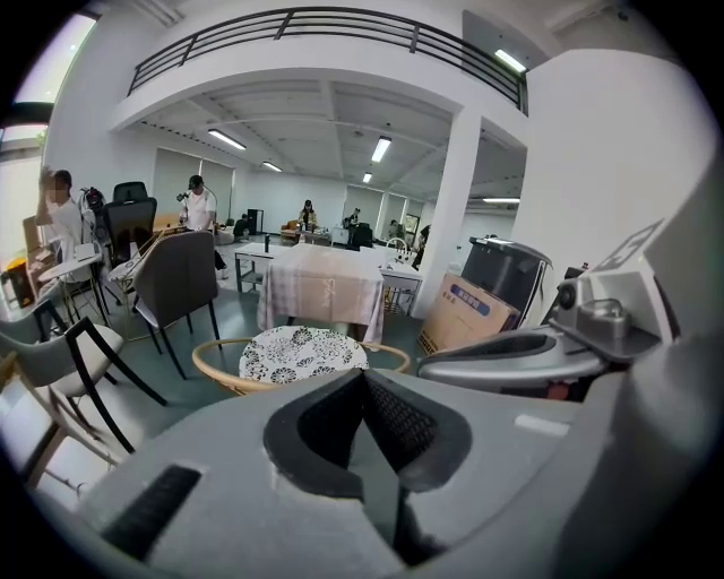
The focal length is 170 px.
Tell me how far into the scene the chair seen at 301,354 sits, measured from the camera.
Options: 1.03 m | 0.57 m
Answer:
0.57 m
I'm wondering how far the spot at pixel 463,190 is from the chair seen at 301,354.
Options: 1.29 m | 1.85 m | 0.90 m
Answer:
1.85 m
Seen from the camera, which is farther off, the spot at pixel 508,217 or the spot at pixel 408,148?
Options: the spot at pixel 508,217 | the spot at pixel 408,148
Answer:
the spot at pixel 508,217
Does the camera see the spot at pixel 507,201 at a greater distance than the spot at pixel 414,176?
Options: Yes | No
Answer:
No
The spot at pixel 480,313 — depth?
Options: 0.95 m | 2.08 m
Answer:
0.95 m
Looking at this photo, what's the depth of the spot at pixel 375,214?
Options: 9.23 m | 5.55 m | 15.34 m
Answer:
5.55 m
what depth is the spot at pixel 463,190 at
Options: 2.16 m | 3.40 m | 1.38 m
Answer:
1.38 m
